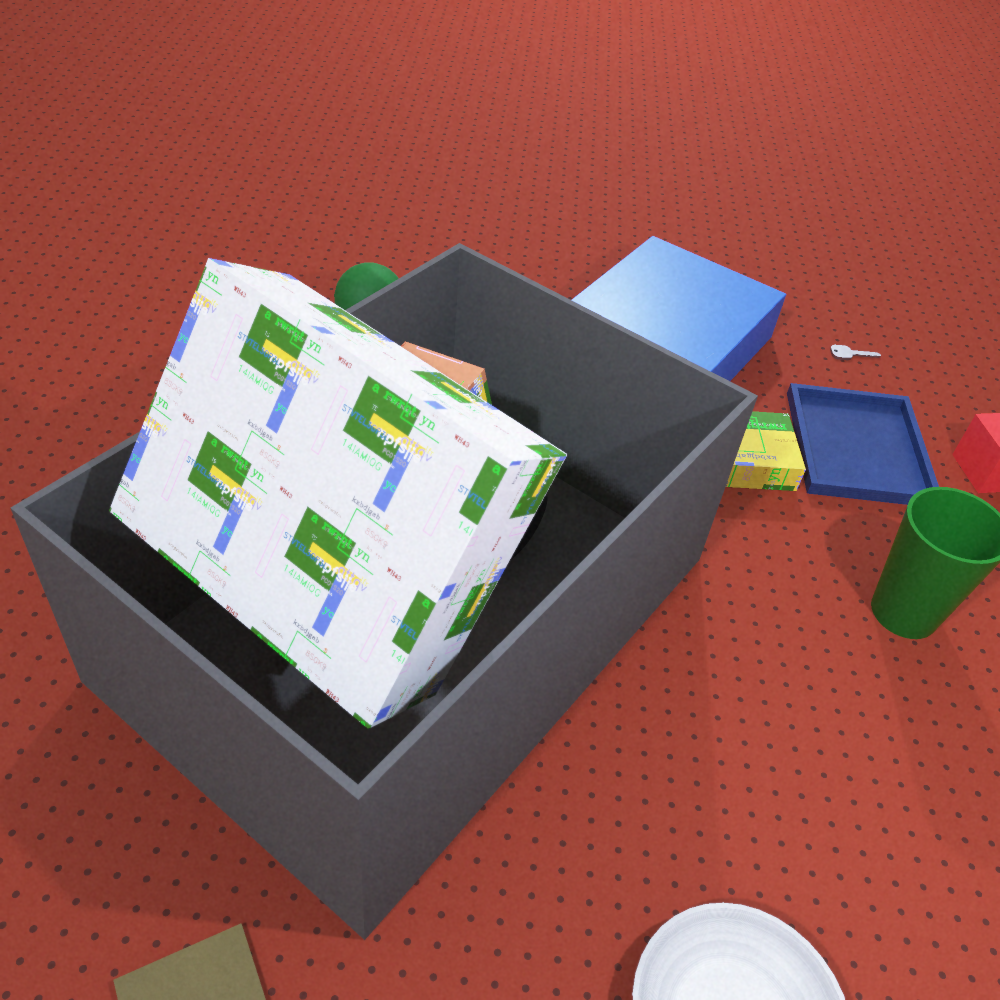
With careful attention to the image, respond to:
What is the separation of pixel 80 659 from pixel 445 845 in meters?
0.258

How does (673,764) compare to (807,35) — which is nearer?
(673,764)

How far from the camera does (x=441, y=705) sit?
1.533 ft

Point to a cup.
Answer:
[929, 571]

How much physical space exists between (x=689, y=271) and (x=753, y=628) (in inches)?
15.66

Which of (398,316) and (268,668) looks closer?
(268,668)

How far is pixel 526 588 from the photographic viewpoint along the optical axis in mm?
735

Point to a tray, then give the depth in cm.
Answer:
(859, 444), 88.2 cm

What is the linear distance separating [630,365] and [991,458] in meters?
0.359

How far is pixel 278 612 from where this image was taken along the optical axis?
0.496m

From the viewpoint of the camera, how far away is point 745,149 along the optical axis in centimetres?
127.7

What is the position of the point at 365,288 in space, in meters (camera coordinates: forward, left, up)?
(0.889, 0.123, 0.193)

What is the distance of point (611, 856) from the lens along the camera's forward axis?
23.59 inches

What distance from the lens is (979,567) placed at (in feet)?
2.163

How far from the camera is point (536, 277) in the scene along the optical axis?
103.0cm

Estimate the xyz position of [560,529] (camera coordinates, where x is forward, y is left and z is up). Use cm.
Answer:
(78.0, -4.8, -2.4)

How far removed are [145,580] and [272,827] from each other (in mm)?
195

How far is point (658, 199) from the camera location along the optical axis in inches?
45.93

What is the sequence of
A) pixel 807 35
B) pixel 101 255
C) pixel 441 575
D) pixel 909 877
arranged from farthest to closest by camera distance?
pixel 807 35, pixel 101 255, pixel 909 877, pixel 441 575
